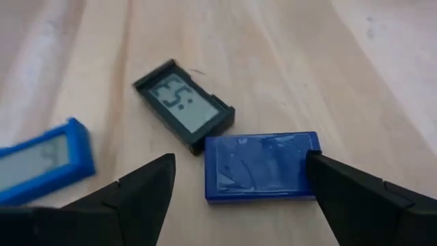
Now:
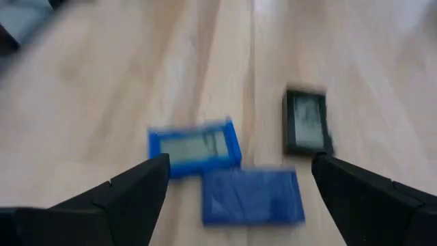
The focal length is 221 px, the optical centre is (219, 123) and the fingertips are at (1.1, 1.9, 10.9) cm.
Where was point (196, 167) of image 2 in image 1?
[28, 188]
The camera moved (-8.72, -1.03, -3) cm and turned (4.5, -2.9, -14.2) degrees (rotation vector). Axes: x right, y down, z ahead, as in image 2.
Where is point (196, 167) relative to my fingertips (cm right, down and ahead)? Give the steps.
Same point in image 1: (28, 188)
Lens distortion: small
With the camera's turn undone = (28, 188) rotated by (-4.5, 2.9, 14.2) degrees = (32, 157)
Disparity in x = 32 - 196 = -164 px
Pixels from centre = 32 - 219 = -187 px
Depth = (focal length * move right - pixels from centre * move ahead) / disparity = (221 * (-8.72) - (-187) * (-3)) / (-164) = (-1927.12 - 561) / (-164) = -2488.12 / (-164) = 15.2 cm
Right of the camera = (x - centre x) * depth / focal length = (196 - 219) * 15.2 / 221 = -1.6 cm
Down from the camera = (y - centre y) * depth / focal length = (167 - 123) * 15.2 / 221 = 3.0 cm
From the fingertips = (right, down, depth) - fingertips = (-1.6, 3.0, 15.2) - (1.1, 1.9, 10.9) = (-2.7, 1.1, 4.3) cm
Would closing now pinch that exact spot? no
